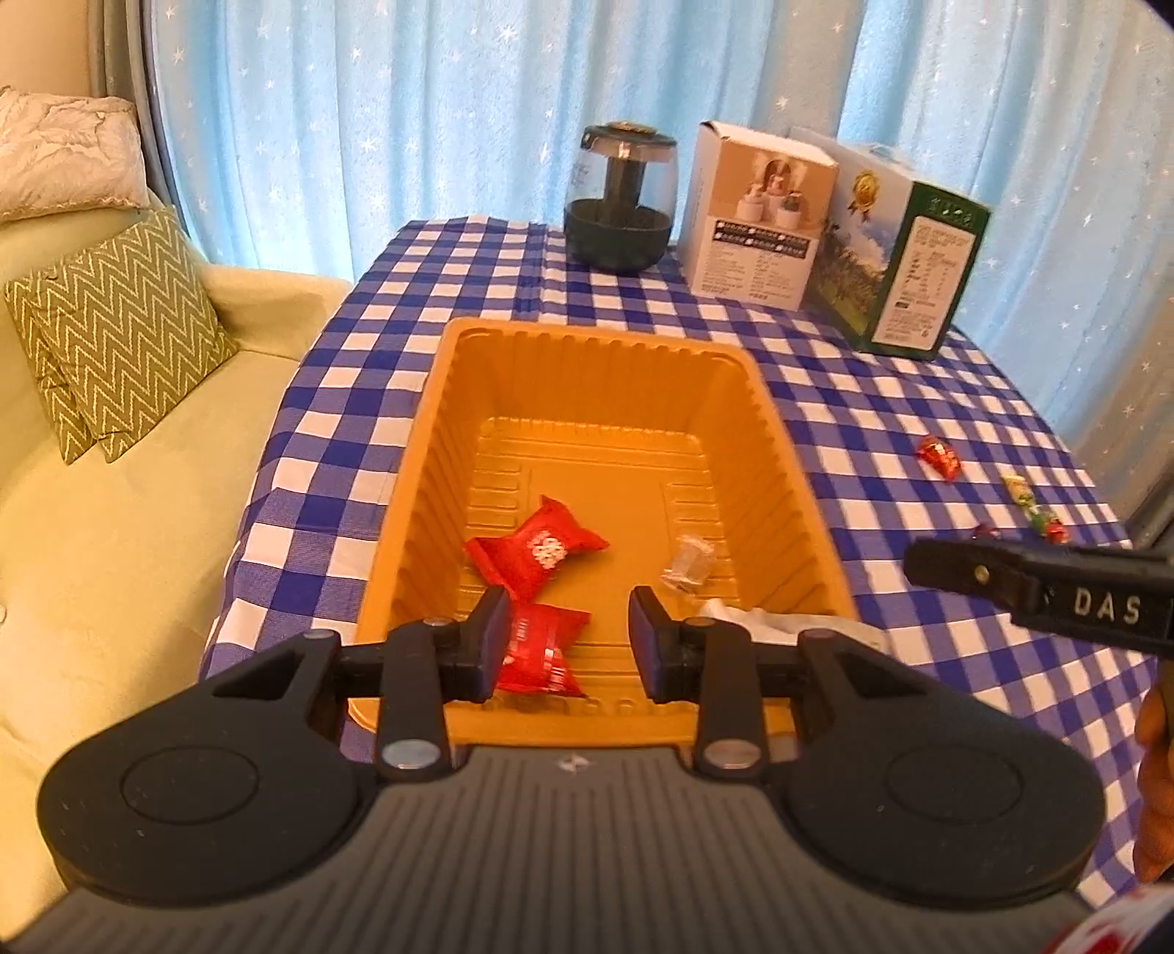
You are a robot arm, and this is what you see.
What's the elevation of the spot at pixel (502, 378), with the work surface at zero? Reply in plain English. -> Measured up from the work surface, the spot at pixel (502, 378) is at 2.9 centimeters.
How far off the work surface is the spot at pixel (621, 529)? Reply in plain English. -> Measured up from the work surface, the spot at pixel (621, 529) is at 0.0 centimeters.
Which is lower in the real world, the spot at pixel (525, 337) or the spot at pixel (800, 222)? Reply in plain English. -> The one that's lower is the spot at pixel (525, 337).
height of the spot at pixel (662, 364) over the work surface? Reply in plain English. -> The spot at pixel (662, 364) is 4.8 centimeters above the work surface.
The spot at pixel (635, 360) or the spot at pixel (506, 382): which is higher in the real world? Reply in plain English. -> The one that's higher is the spot at pixel (635, 360).
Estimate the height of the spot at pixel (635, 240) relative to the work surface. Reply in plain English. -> The spot at pixel (635, 240) is 4.1 centimeters above the work surface.
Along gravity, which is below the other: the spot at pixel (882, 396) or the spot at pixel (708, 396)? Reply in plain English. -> Of the spot at pixel (882, 396) and the spot at pixel (708, 396), the spot at pixel (882, 396) is lower.
